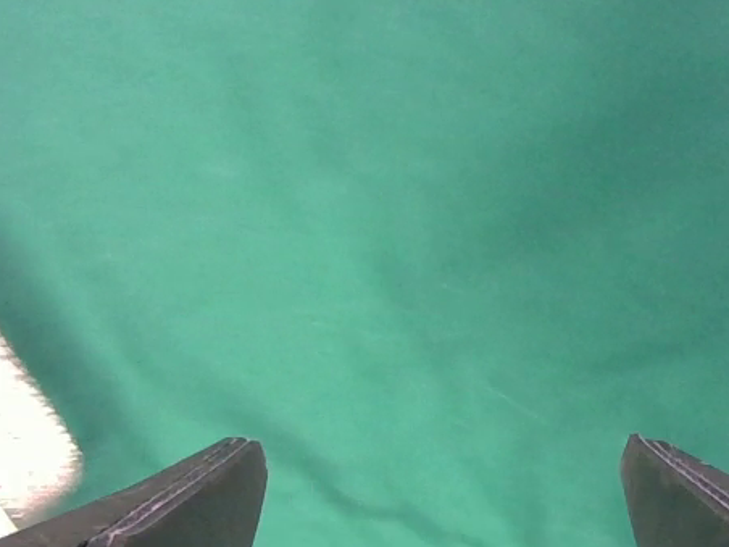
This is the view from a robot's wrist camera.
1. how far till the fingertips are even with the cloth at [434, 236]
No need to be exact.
13cm
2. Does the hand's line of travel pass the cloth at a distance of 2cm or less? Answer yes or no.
no
